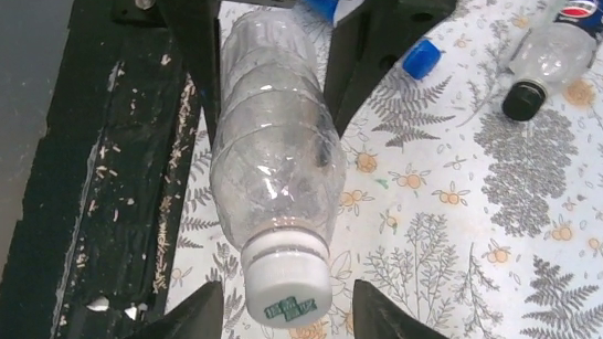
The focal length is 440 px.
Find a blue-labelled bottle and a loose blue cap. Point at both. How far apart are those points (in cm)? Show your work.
Blue-labelled bottle: at (568, 27), depth ≈ 35.1 cm
Loose blue cap: at (421, 59), depth ≈ 36.3 cm
Gap across the image ≈ 12.0 cm
Depth gap = 36.3 − 35.1 = 1.2 cm
Total distance = √(gap across the image² + depth gap²) = √(12.0² + 1.2²) = 12.1 cm
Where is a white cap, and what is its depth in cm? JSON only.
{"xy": [288, 284], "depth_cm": 13.7}
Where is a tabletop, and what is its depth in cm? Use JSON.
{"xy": [468, 330], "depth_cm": 33.8}
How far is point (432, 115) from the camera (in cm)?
39.4
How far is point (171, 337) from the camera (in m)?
0.094
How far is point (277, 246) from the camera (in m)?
0.144
